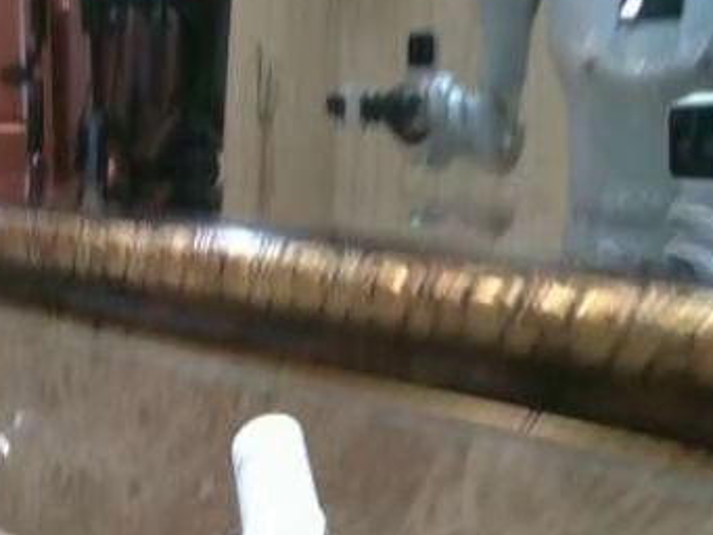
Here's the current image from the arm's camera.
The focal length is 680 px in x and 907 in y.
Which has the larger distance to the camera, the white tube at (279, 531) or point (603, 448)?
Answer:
Point (603, 448), I'd say.
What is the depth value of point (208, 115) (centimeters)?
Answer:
I'd say 161.6 centimeters.
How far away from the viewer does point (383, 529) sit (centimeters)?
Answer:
Roughly 32.0 centimeters.
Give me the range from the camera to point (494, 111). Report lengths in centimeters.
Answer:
I'd estimate 124.0 centimeters.
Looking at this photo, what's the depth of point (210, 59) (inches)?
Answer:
I'd estimate 62.9 inches.
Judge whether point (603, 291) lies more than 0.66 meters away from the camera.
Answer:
No
